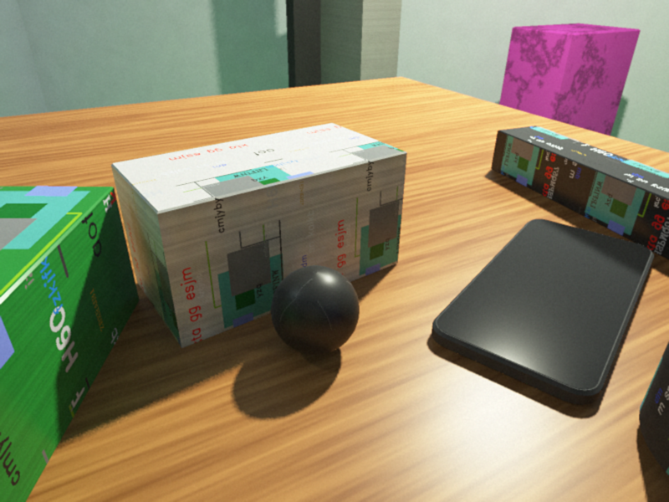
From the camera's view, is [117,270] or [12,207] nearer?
[12,207]

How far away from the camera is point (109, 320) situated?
0.738 feet

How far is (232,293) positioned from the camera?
0.232 meters

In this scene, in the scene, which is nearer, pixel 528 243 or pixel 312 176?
pixel 312 176

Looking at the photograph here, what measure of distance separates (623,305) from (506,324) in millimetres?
65

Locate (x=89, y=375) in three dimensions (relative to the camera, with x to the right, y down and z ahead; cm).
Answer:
(-10.2, 5.1, 20.5)

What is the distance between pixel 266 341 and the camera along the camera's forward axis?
234 millimetres

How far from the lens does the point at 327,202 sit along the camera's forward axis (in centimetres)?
24.4

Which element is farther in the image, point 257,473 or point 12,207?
point 12,207

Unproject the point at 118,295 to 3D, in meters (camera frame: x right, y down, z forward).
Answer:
(-0.102, 0.021, 0.234)

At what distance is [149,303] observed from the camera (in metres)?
0.260

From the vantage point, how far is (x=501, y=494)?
166 mm

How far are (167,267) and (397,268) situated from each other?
138mm

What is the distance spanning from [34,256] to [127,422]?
0.072m

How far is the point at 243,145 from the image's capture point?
269 millimetres

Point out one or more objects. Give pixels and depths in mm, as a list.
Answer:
- ball [315, 309]: 203 mm

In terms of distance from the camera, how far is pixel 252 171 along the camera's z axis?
23.5 centimetres

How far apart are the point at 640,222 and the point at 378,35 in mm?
1323
